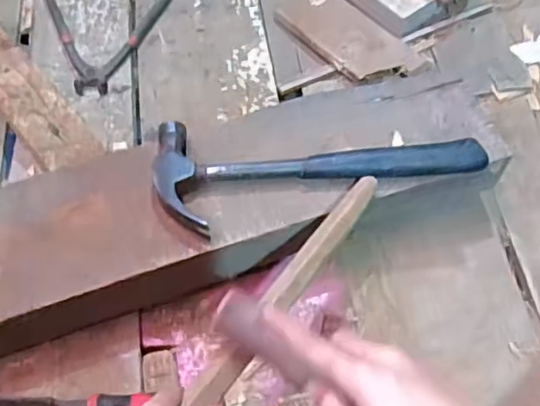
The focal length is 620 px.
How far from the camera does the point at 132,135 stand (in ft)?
2.480

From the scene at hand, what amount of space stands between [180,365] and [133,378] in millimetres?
46

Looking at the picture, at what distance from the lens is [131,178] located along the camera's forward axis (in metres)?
0.609

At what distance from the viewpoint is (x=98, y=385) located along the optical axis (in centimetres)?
59.4

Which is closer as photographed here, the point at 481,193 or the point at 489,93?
the point at 481,193

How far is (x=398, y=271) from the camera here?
664 millimetres

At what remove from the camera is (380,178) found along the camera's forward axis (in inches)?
23.90

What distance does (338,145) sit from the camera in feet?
2.124

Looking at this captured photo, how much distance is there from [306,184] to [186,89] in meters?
0.258

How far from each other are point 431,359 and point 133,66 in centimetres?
51.6

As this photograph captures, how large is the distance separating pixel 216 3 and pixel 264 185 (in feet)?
1.257

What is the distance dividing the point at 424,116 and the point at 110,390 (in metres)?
0.420

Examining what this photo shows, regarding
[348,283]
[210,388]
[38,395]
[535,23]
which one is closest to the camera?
[210,388]

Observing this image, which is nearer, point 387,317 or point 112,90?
point 387,317

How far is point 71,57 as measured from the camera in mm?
811

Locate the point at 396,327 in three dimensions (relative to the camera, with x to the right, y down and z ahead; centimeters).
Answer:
(12.9, 12.8, 63.5)

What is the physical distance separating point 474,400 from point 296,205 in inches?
10.01

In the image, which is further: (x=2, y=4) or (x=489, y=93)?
(x=2, y=4)

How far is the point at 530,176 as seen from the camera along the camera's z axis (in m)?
0.732

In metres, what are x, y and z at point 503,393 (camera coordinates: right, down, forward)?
(0.226, 0.184, 0.605)

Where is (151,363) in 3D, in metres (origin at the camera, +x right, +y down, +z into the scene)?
(-0.118, 0.159, 0.609)

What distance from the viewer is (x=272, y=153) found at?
25.25 inches

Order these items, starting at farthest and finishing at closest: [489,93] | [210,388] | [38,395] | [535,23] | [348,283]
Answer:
[535,23] → [489,93] → [348,283] → [38,395] → [210,388]
